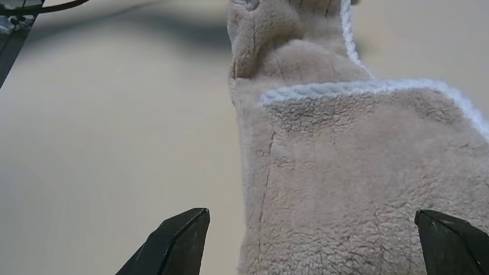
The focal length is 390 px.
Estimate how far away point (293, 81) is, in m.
0.304
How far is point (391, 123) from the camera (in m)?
0.215
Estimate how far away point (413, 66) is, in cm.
35.4
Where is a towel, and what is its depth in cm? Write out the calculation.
Location: (349, 151)
Edges: (238, 125), (481, 115)
Apparent size = √((481 − 238)² + (125 − 115)²) = 243 px
Real size ≈ 13.8 cm
Distance from the camera = focal length × real size / apparent size = 390 × 13.8 / 243 = 22.1 cm
